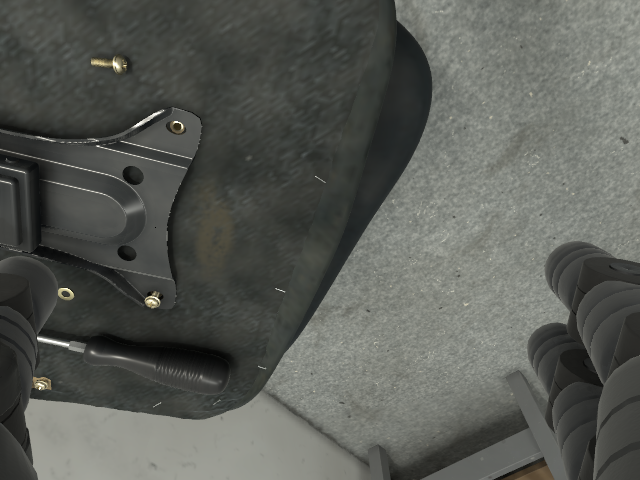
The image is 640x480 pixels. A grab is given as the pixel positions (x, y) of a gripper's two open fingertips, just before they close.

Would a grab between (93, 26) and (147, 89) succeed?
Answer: Yes

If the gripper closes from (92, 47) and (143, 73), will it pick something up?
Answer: No

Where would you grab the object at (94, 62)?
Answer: [[101, 35], [133, 85]]

